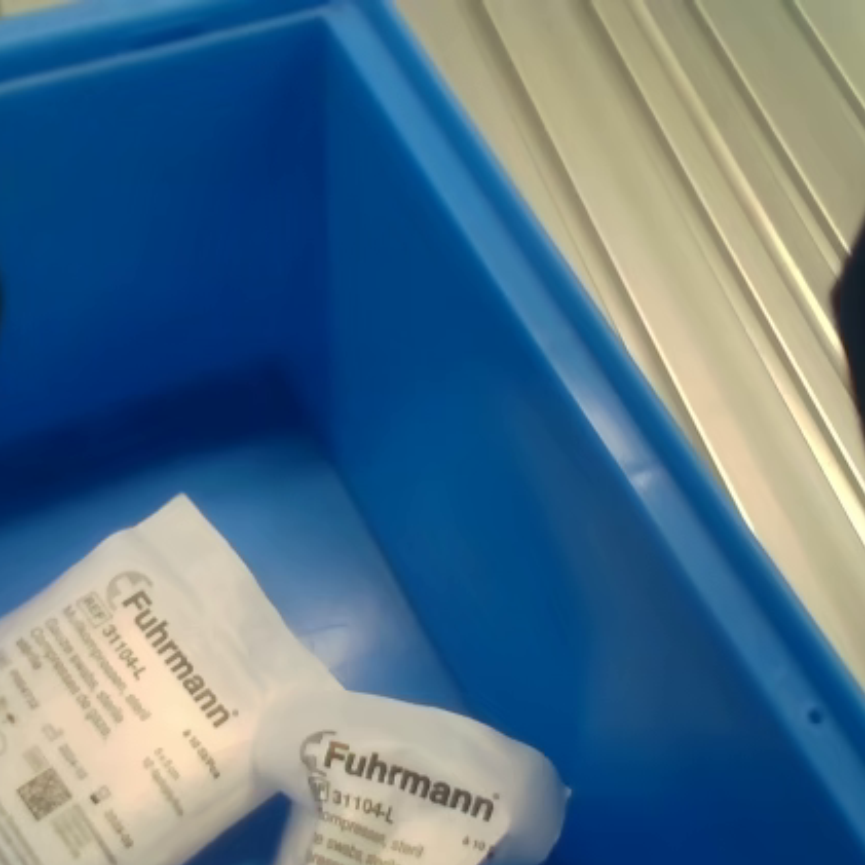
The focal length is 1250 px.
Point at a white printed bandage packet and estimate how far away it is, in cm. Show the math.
Position in the image: (66, 750)
Endpoints: (21, 607), (189, 858)
Size in pixels = √((189 - 21)² + (858 - 607)²) = 302 px
True size ≈ 6.5 cm
Distance from the camera = focal length · true size / size in pixels = 1250 · 6.5 / 302 = 26.9 cm
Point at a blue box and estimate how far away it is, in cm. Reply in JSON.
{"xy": [290, 309], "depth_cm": 32.0}
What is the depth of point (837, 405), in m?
0.38
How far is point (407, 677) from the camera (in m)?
0.31
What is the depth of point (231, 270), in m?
0.30
